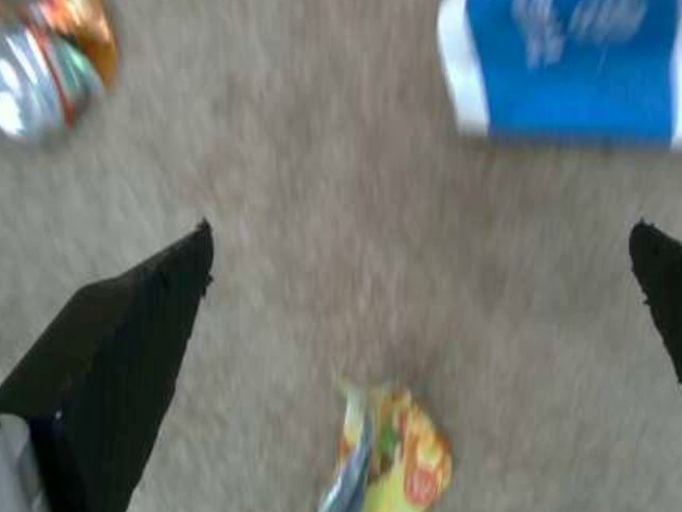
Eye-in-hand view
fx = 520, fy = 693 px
The blue-and-white packet at (604, 56) sits 18.6 cm from the camera.
The surface at (556, 497) sits 22.0 cm from the camera.
The yellow wrapper at (382, 479) sits 22.8 cm from the camera.
The surface at (482, 226) sits 24.0 cm from the camera.
The surface at (41, 432) sits 7.6 cm from the camera.
The surface at (25, 391) sits 8.0 cm from the camera.
In this image, the depth of the surface at (252, 481) is roughly 27.1 cm.
The yellow wrapper at (382, 479) and the surface at (41, 432) are 17.3 cm apart.
